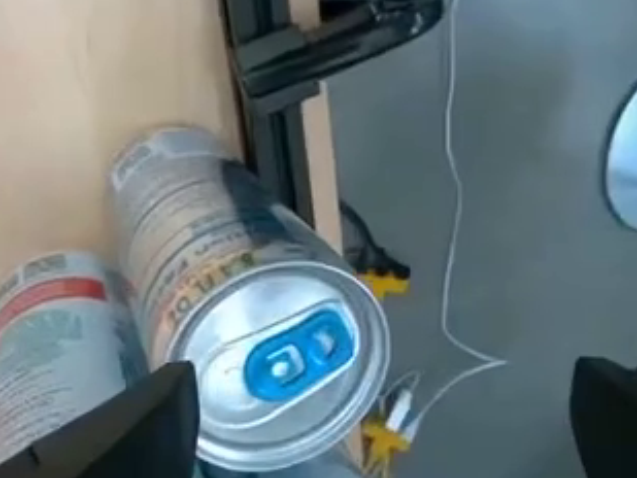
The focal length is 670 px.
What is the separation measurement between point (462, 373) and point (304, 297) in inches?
53.36

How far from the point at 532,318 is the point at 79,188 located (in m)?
1.335

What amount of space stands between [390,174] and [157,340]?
1082 millimetres

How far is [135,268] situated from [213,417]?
0.183ft

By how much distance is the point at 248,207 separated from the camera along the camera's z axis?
178 mm

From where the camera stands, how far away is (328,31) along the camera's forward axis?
238 millimetres

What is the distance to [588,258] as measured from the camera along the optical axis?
4.745 ft

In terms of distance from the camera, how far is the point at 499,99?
1236mm

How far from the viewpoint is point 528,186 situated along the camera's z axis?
1.323 m

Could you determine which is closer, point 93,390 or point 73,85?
point 93,390

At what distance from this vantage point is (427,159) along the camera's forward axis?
1.227 metres

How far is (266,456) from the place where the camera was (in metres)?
0.150

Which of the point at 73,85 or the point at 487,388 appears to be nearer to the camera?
the point at 73,85

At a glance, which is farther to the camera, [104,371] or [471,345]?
[471,345]

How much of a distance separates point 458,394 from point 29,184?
1327mm

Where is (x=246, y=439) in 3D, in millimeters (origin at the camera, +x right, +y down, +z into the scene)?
(-16, 45, 148)

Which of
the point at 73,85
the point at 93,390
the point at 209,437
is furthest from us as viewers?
the point at 73,85

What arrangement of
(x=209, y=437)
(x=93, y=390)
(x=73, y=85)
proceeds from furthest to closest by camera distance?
1. (x=73, y=85)
2. (x=93, y=390)
3. (x=209, y=437)

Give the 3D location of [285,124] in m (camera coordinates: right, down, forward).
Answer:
(-0.012, -0.040, 0.245)

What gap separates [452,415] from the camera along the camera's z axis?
1468 millimetres

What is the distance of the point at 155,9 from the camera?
0.239 meters

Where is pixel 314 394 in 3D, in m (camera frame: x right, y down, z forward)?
(-0.001, 0.036, 0.153)

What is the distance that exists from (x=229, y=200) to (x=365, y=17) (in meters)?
0.096
